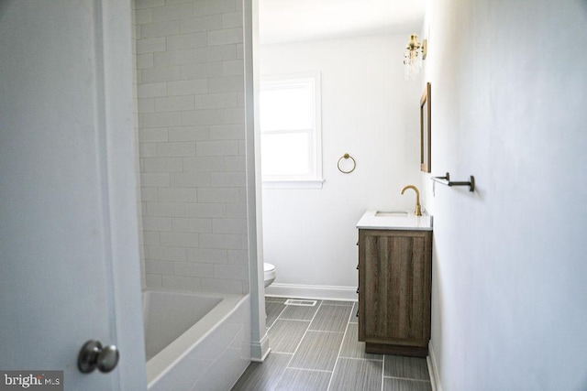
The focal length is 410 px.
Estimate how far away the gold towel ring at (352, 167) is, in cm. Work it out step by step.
Edge pixels: (347, 152), (347, 174)
Actual size ≈ 21.0 cm
Size in the image = 174 − 152 = 22 px
Distance from the camera = focal length × actual size / size in the image = 410 × 21.0 / 22 = 391.4 cm
